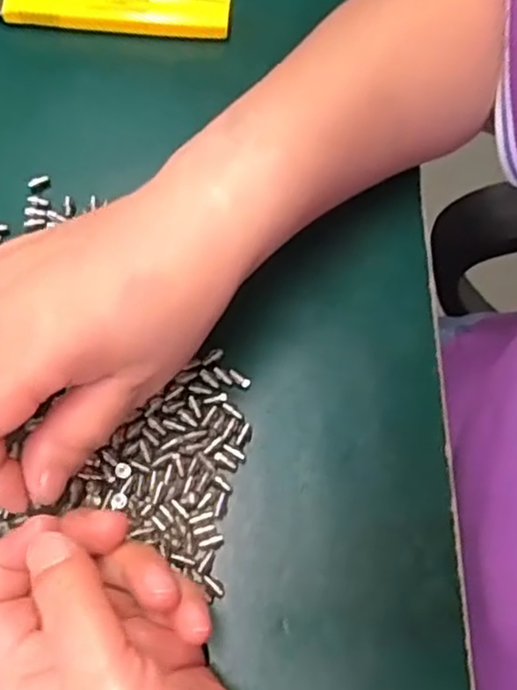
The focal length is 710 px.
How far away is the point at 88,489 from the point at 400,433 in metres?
0.13

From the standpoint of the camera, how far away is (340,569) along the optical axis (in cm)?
27.1

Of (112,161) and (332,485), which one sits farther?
(112,161)

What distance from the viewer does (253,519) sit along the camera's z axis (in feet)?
0.91

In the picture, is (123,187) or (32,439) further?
(123,187)

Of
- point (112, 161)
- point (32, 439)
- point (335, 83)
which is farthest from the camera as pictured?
point (112, 161)

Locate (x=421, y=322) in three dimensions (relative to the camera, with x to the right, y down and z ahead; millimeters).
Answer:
(71, -9, 315)

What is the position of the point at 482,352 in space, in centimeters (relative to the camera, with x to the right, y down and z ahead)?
(15.0, 0.6, 48.6)

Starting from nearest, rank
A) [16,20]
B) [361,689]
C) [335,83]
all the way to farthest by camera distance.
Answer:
1. [361,689]
2. [335,83]
3. [16,20]

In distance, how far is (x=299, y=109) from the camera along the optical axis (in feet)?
0.89

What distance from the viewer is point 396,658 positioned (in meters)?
0.26

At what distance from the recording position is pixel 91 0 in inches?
14.44

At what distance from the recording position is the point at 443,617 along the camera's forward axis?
0.880ft

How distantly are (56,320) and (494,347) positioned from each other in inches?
13.82

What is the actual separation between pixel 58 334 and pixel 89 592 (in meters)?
0.08

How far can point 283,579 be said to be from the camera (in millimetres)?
268

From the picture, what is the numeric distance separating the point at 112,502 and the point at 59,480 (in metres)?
0.04

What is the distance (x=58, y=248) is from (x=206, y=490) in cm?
11.2

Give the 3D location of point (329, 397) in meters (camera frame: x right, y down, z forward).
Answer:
(0.030, 0.023, 0.301)

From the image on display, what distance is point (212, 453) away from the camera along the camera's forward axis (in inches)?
11.22

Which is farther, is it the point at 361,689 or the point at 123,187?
the point at 123,187

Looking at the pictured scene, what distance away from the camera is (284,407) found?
29.8 centimetres

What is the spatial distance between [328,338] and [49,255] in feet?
0.44
